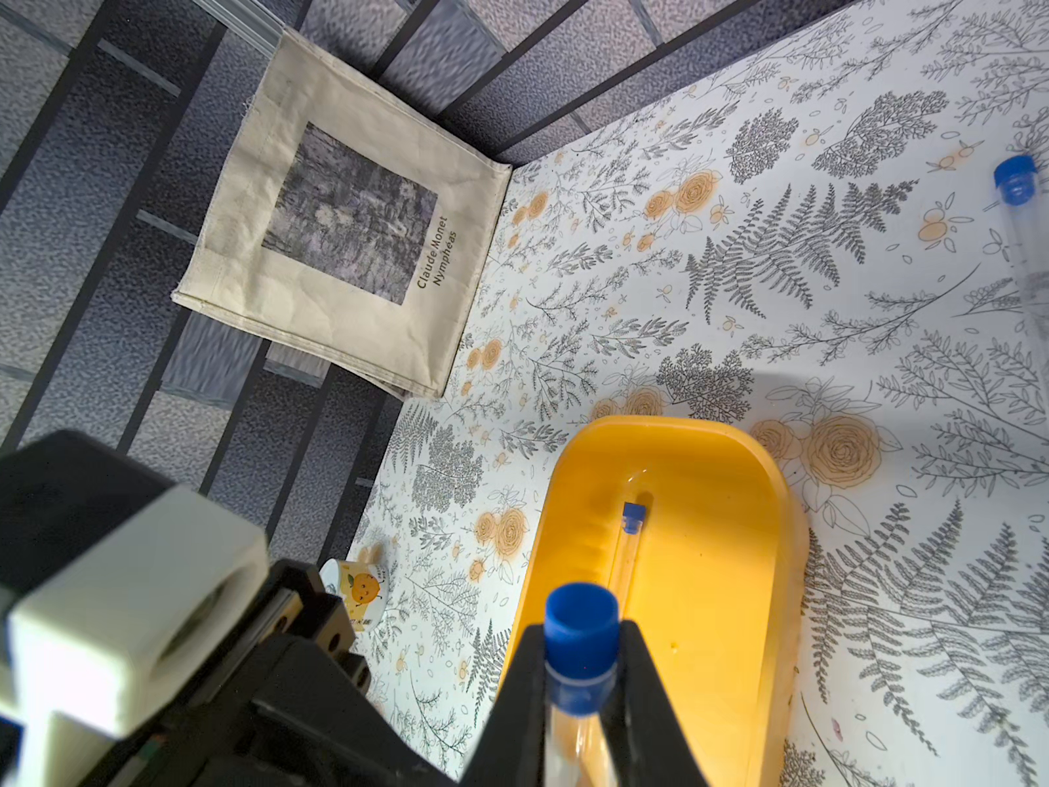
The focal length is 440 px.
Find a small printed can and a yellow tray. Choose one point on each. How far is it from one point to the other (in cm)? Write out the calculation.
Small printed can: pixel (356, 580), depth ≈ 51.7 cm
Yellow tray: pixel (723, 547), depth ≈ 27.5 cm
Offset in the image plane ≈ 36.7 cm
Depth offset = 51.7 - 27.5 = 24.2 cm
Total distance = sqrt(offset in the image plane^2 + depth offset^2) = sqrt(36.7^2 + 24.2^2) = 44.0 cm
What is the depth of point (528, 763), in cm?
6.2
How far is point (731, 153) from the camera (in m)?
0.382
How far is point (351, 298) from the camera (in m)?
0.568
